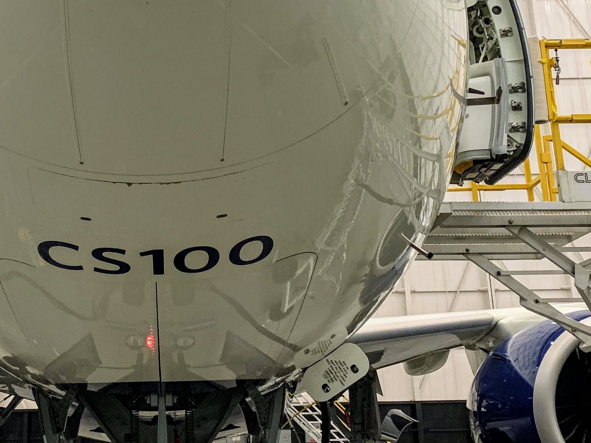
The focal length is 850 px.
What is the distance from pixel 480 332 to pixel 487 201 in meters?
2.36

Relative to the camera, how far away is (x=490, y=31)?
4614 mm

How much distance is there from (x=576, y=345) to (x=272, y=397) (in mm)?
2610

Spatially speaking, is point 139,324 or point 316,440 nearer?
point 139,324

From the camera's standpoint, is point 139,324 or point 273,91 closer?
point 273,91

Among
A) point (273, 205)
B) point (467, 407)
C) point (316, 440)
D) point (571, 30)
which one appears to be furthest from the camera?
point (571, 30)

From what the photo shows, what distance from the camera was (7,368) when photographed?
3337mm

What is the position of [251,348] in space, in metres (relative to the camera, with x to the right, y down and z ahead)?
(-0.16, 0.43, 2.99)

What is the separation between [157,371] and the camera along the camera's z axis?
3024 millimetres

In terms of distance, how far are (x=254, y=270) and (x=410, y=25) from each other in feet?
2.72

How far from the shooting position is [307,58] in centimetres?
204

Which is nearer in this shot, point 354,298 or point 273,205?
point 273,205

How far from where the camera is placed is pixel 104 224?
2.24 m

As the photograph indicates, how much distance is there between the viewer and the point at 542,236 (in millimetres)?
6144

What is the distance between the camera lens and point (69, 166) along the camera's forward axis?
2.09 m

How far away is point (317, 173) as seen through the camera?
2.30 m

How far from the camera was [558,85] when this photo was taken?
19.8m

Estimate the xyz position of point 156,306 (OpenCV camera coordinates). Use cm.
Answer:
(-43, 26, 260)

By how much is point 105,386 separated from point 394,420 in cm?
1073

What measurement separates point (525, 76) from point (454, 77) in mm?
2150

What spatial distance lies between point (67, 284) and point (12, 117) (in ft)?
2.12

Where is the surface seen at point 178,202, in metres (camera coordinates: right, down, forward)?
(-0.31, -0.05, 2.21)

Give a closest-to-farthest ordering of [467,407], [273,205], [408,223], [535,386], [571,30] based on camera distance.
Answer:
1. [273,205]
2. [408,223]
3. [535,386]
4. [467,407]
5. [571,30]
